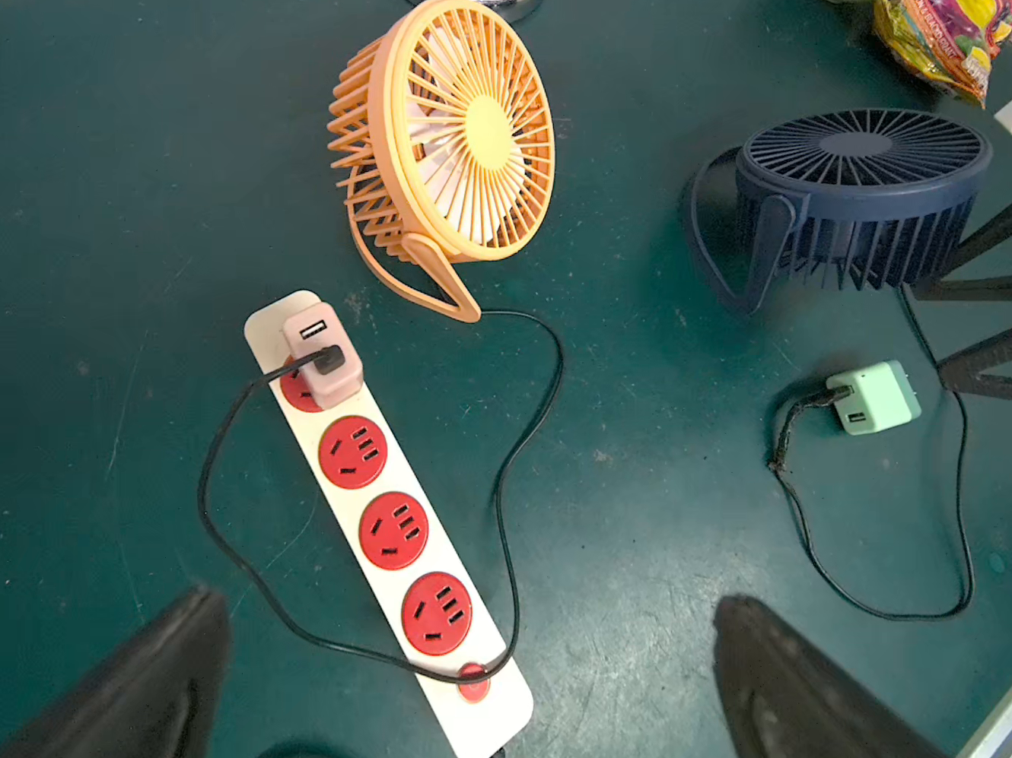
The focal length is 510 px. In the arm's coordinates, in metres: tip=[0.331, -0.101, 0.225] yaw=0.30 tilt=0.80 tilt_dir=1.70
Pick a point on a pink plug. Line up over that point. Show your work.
Pink plug: pixel (314, 331)
Spot straight below the gripper: (412, 552)
Gap right in the image ≈ -0.052 m
Gap up in the image ≈ 0.095 m
Image right, in the arm's axes = (cos(yaw), sin(yaw)) = (cos(0.30), sin(0.30)) = (0.955, 0.296)
Image up, in the arm's axes = (-sin(yaw), cos(yaw)) = (-0.296, 0.955)
Move = gap right * image right + gap up * image up = -0.052 * (0.955, 0.296) + 0.095 * (-0.296, 0.955) = (-0.078, 0.075) m
New position = tip + move = (0.331, -0.101) + (-0.078, 0.075) = (0.253, -0.026) m
Length of the move = sqrt((-0.078)^2 + 0.075^2) = 0.108 m
Lined up before the move (within 0.02 m)? 0.108 >= 0.02, so no
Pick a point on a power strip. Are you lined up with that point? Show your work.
Power strip: pixel (421, 581)
Spot straight below the gripper: (412, 552)
Gap right in the image ≈ 0.004 m
Gap up in the image ≈ -0.013 m
Image right, in the arm's axes = (cos(yaw), sin(yaw)) = (cos(0.30), sin(0.30)) = (0.955, 0.296)
Image up, in the arm's axes = (-sin(yaw), cos(yaw)) = (-0.296, 0.955)
Move = gap right * image right + gap up * image up = 0.004 * (0.955, 0.296) + (-0.013) * (-0.296, 0.955) = (0.008, -0.011) m
New position = tip + move = (0.331, -0.101) + (0.008, -0.011) = (0.339, -0.112) m
Length of the move = sqrt(0.008^2 + (-0.011)^2) = 0.014 m
Lined up (within 0.02 m)? 0.014 < 0.02, so yes
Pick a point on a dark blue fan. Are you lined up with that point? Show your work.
Dark blue fan: pixel (857, 185)
Spot straight below the gripper: (412, 552)
Gap right in the image ≈ 0.239 m
Gap up in the image ≈ 0.183 m
Image right, in the arm's axes = (cos(yaw), sin(yaw)) = (cos(0.30), sin(0.30)) = (0.955, 0.296)
Image up, in the arm's axes = (-sin(yaw), cos(yaw)) = (-0.296, 0.955)
Move = gap right * image right + gap up * image up = 0.239 * (0.955, 0.296) + 0.183 * (-0.296, 0.955) = (0.174, 0.246) m
New position = tip + move = (0.331, -0.101) + (0.174, 0.246) = (0.505, 0.145) m
Length of the move = sqrt(0.174^2 + 0.246^2) = 0.301 m
Lined up (within 0.02 m)? 0.301 >= 0.02, so no
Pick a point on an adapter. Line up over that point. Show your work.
Adapter: pixel (883, 404)
Spot straight below the gripper: (412, 552)
Gap right in the image ≈ 0.310 m
Gap up in the image ≈ 0.082 m
Image right, in the arm's axes = (cos(yaw), sin(yaw)) = (cos(0.30), sin(0.30)) = (0.955, 0.296)
Image up, in the arm's axes = (-sin(yaw), cos(yaw)) = (-0.296, 0.955)
Move = gap right * image right + gap up * image up = 0.310 * (0.955, 0.296) + 0.082 * (-0.296, 0.955) = (0.272, 0.170) m
New position = tip + move = (0.331, -0.101) + (0.272, 0.170) = (0.603, 0.069) m
Length of the move = sqrt(0.272^2 + 0.170^2) = 0.321 m
Lined up before the move (within 0.02 m)? 0.321 >= 0.02, so no
